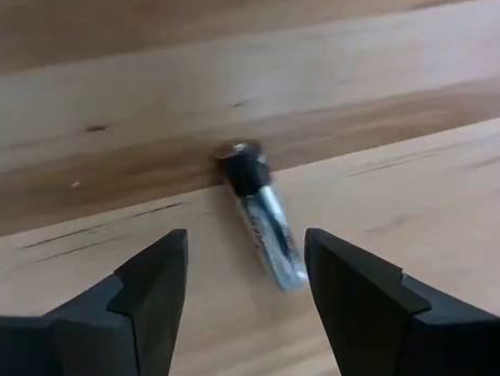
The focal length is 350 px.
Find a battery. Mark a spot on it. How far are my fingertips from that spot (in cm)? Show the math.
Where the fingertips would meet: at (252, 246), depth ≈ 11.0 cm
Battery: at (262, 213), depth ≈ 11.2 cm
Ahead = object depth - fingertip depth = 11.2 - 11.0 = 0.2 cm
Right of the fingertips ≈ 0.4 cm
Down from the fingertips ≈ -1.0 cm
Total distance = √(ahead² + right² + down²) = √(0.2² + 0.4² + (-1.0)²) = 1.1 cm
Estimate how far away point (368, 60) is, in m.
0.116
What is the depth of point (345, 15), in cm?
11.1
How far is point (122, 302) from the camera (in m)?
0.061
